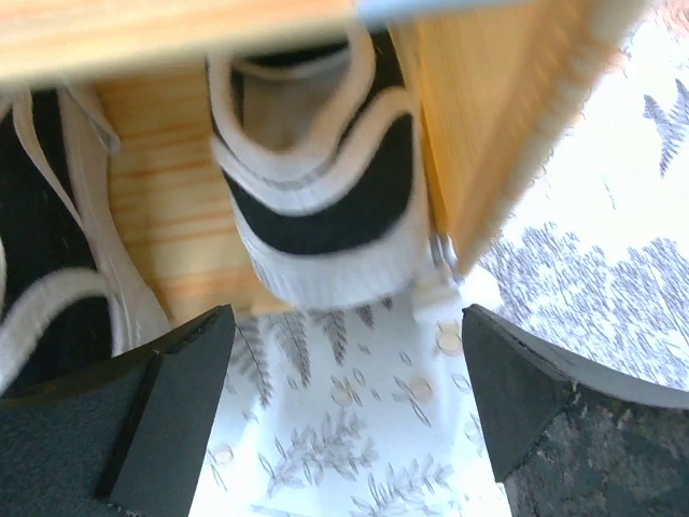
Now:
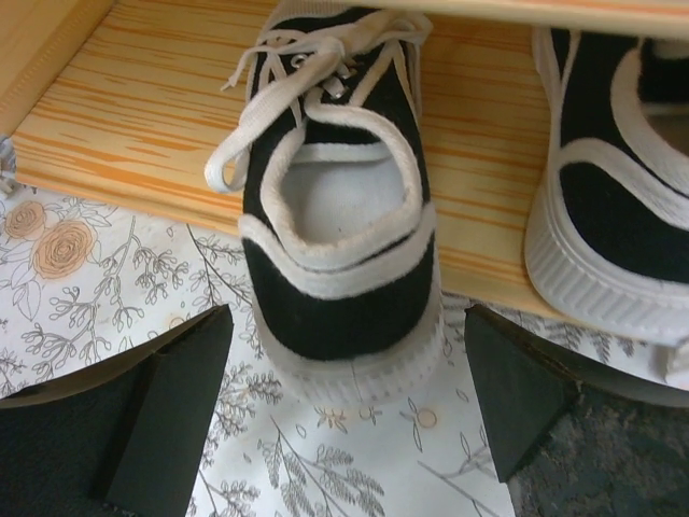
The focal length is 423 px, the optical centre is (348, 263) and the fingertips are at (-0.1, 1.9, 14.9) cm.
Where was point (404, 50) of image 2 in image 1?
[33, 97]
